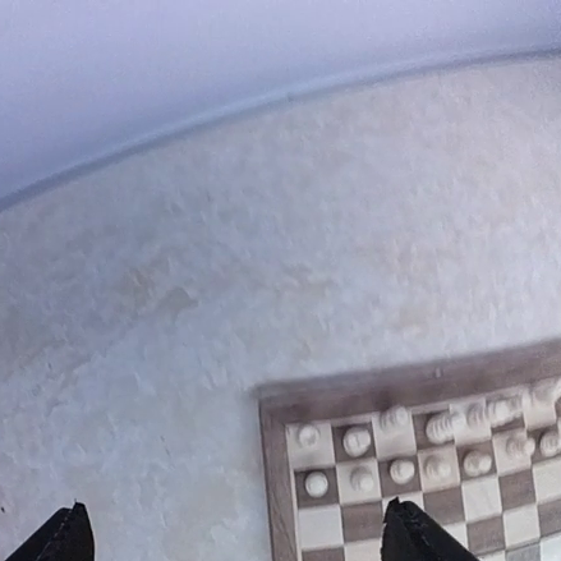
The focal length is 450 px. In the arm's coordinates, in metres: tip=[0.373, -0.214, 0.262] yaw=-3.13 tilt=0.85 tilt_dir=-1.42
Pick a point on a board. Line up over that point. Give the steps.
Board: pixel (539, 518)
Spot straight below the gripper: (286, 496)
Gap right in the picture ≈ 0.196 m
Gap up in the picture ≈ -0.042 m
Picture right, in the arm's axes = (cos(yaw), sin(yaw)) = (cos(-3.13), sin(-3.13)) = (-1.000, -0.012)
Picture up, in the arm's axes = (-sin(yaw), cos(yaw)) = (0.012, -1.000)
Move = gap right × picture right + gap up × picture up = 0.196 × (-1.000, -0.012) + (-0.042) × (0.012, -1.000) = (-0.197, 0.040) m
Goal = tip + move = (0.373, -0.214) + (-0.197, 0.040) = (0.176, -0.174) m
Distance to move = √((-0.197)² + 0.040²) = 0.201 m
Lined up before the move (within 0.02 m)? 0.201 ≥ 0.02, so no
